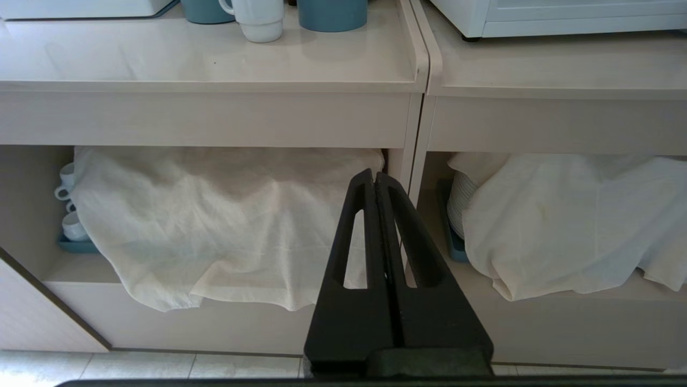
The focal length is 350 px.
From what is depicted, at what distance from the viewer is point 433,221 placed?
0.904m

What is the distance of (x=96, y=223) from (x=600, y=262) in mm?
1118

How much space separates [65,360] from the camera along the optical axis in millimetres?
1069

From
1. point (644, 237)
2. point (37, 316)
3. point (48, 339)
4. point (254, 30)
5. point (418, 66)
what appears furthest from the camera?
point (48, 339)

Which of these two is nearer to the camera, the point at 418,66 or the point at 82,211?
the point at 418,66

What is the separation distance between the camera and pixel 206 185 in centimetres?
73.3

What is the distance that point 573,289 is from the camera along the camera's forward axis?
2.529ft

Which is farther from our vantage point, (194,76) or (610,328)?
(610,328)

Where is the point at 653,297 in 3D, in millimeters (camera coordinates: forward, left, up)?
(771, -688, -225)

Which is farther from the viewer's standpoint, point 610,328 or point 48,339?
point 48,339

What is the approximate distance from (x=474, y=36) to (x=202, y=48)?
40.3 centimetres

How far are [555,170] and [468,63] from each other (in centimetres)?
31.5

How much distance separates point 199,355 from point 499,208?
0.966 meters

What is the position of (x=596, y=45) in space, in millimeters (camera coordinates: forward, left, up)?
(509, -369, 221)

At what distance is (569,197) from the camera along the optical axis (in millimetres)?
680

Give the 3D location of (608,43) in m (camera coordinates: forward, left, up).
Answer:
(0.515, -0.392, 0.228)

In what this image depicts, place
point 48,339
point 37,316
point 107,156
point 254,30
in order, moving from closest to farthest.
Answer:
point 254,30, point 107,156, point 37,316, point 48,339

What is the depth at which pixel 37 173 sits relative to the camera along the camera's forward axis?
0.793 meters

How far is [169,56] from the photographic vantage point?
50.1 centimetres

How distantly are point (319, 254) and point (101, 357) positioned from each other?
85.0cm

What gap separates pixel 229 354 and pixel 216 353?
0.144 feet

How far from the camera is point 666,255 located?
0.749m

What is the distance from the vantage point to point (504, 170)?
0.652 metres
